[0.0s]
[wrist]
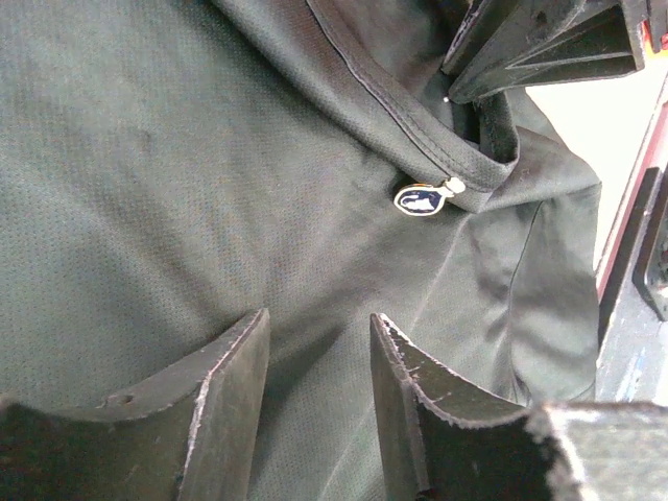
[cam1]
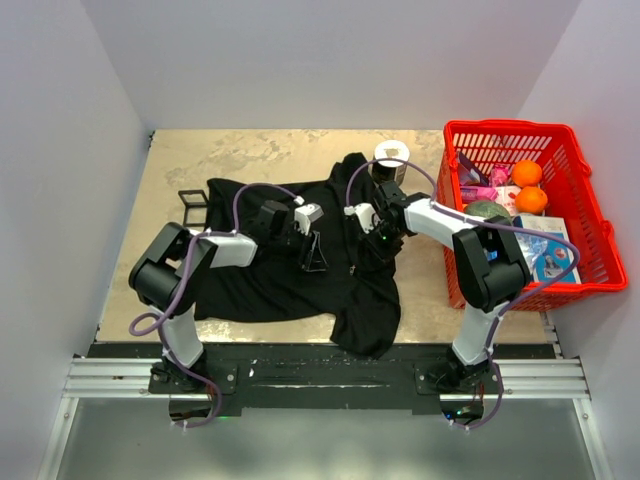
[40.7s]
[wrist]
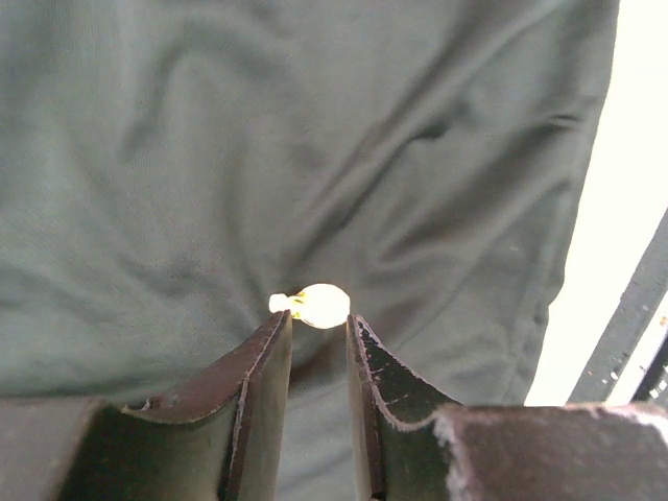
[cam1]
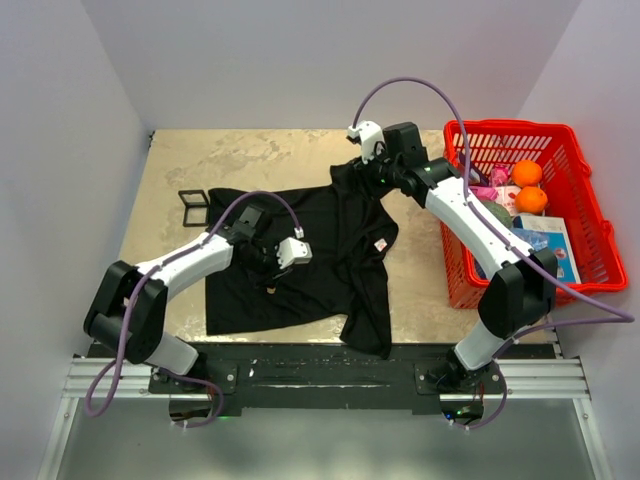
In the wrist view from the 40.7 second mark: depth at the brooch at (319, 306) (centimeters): 17.8
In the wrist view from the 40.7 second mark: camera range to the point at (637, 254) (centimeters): 18.6
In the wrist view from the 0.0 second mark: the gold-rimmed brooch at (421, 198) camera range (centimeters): 18.3
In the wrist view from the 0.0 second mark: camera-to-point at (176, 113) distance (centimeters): 13.3
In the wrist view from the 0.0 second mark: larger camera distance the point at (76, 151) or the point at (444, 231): point at (444, 231)
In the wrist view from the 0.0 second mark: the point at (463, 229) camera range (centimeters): 21.5
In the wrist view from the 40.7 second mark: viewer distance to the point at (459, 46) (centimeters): 14.5
